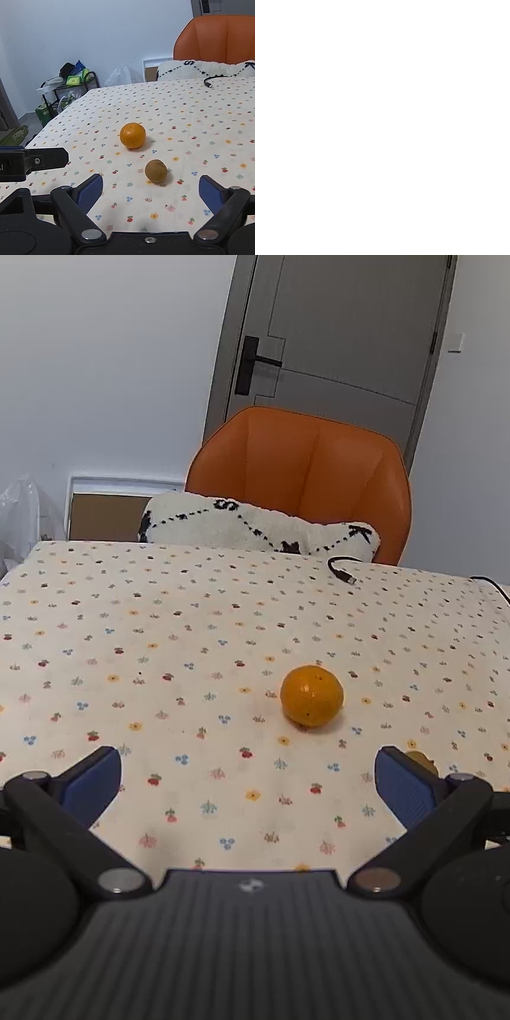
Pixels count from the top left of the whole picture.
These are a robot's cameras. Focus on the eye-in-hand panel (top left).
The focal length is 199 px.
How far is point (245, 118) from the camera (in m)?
0.308
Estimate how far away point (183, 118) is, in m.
0.343
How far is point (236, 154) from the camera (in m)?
0.243
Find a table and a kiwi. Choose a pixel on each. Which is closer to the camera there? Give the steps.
Table: pixel (224, 119), depth ≈ 31.7 cm
Kiwi: pixel (156, 170), depth ≈ 22.2 cm
Compare the depths: 22.2 < 31.7
Closer: kiwi
